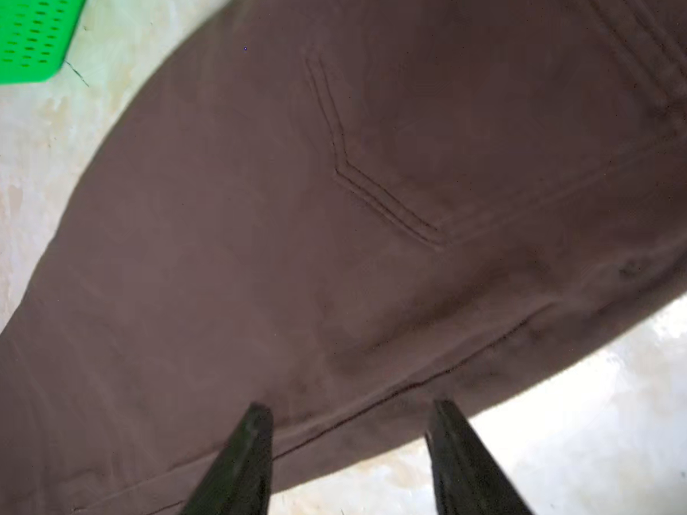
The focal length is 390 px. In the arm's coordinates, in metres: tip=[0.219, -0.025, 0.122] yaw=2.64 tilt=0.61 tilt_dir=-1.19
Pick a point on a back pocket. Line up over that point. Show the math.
Back pocket: at (498, 73)
Going straight down, the gripper lands at: (450, 311)
Error right in the image ~ 0.020 m
Error up in the image ~ 0.100 m
Image right, in the arm's axes = (cos(yaw), sin(yaw)) = (cos(2.64), sin(2.64)) = (-0.877, 0.481)
Image up, in the arm's axes = (-sin(yaw), cos(yaw)) = (-0.481, -0.877)
Move = error right * image right + error up * image up = 0.020 * (-0.877, 0.481) + 0.100 * (-0.481, -0.877) = (-0.066, -0.078) m
New position = tip + move = (0.219, -0.025) + (-0.066, -0.078) = (0.153, -0.103) m
Length of the move = sqrt((-0.066)**2 + (-0.078)**2) = 0.102 m
Already lined up (within 0.02 m)? 0.102 >= 0.02, so no
